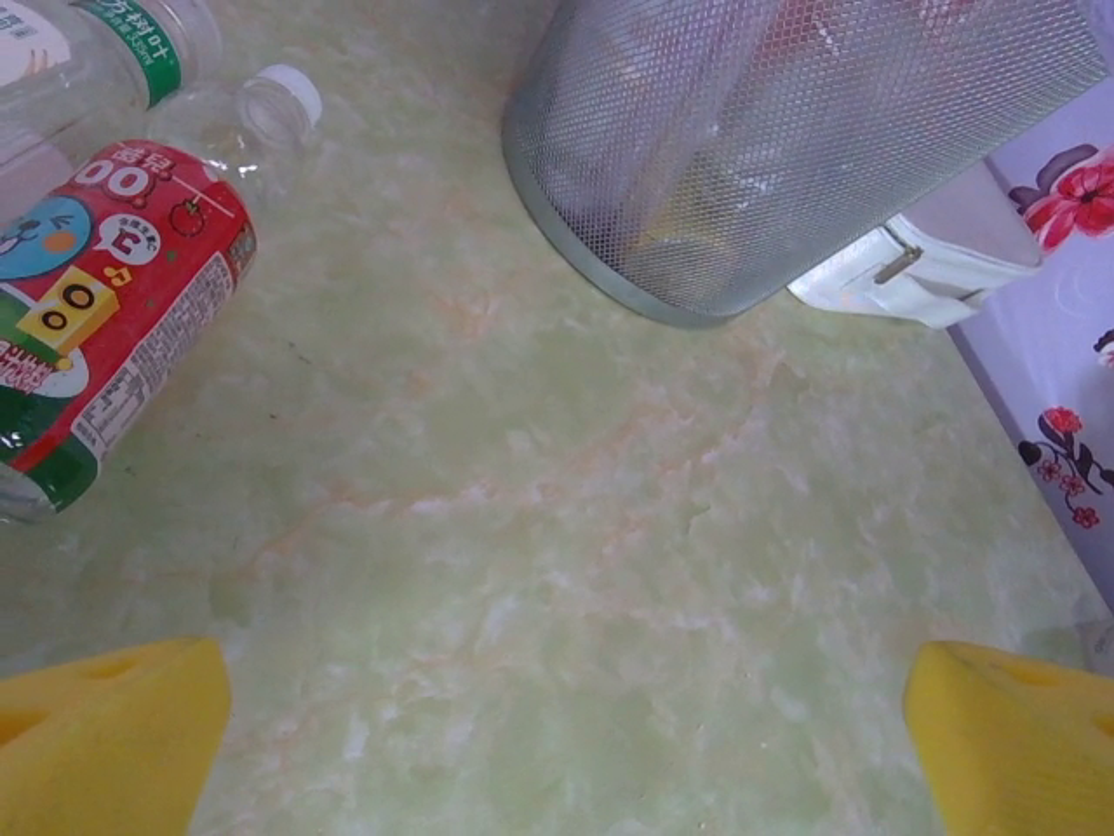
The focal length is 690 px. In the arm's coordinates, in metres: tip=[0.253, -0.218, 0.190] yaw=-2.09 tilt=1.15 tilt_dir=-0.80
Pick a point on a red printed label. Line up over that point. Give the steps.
Red printed label: at (114, 323)
Going straight down, the gripper lands at: (287, 748)
Offset right in the image ≈ -0.083 m
Offset up in the image ≈ 0.100 m
Image right, in the arm's axes = (cos(yaw), sin(yaw)) = (cos(-2.09), sin(-2.09)) = (-0.496, -0.868)
Image up, in the arm's axes = (-sin(yaw), cos(yaw)) = (0.868, -0.496)
Move = offset right × image right + offset up × image up = -0.083 × (-0.496, -0.868) + 0.100 × (0.868, -0.496) = (0.128, 0.022) m
Target = tip + move = (0.253, -0.218) + (0.128, 0.022) = (0.381, -0.196) m
Distance to move = √(0.128² + 0.022²) = 0.130 m
Lined up before moving (within 0.02 m)? 0.130 ≥ 0.02, so no
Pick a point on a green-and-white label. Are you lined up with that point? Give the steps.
Green-and-white label: at (147, 49)
Going straight down, the gripper lands at: (287, 748)
Offset right in the image ≈ -0.113 m
Offset up in the image ≈ 0.228 m
Image right, in the arm's axes = (cos(yaw), sin(yaw)) = (cos(-2.09), sin(-2.09)) = (-0.496, -0.868)
Image up, in the arm's axes = (-sin(yaw), cos(yaw)) = (0.868, -0.496)
Move = offset right × image right + offset up × image up = -0.113 × (-0.496, -0.868) + 0.228 × (0.868, -0.496) = (0.254, -0.015) m
Target = tip + move = (0.253, -0.218) + (0.254, -0.015) = (0.507, -0.233) m
Distance to move = √(0.254² + (-0.015)²) = 0.254 m
Lined up (within 0.02 m)? 0.254 ≥ 0.02, so no
